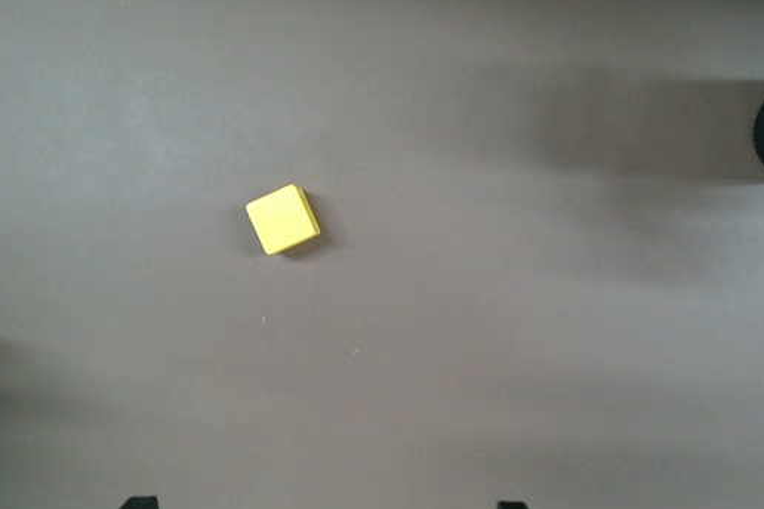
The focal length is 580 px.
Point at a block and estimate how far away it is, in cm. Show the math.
Pixel: (283, 216)
Opposite edges: (256, 231), (310, 206)
Size in pixels = √((310 − 256)² + (231 − 206)²) = 60 px
True size ≈ 5.3 cm
Distance = focal length × true size ÷ size in pixels = 580 × 5.3 ÷ 60 = 51.2 cm
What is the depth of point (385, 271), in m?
0.568
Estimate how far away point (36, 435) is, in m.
0.600
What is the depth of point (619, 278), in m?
0.563
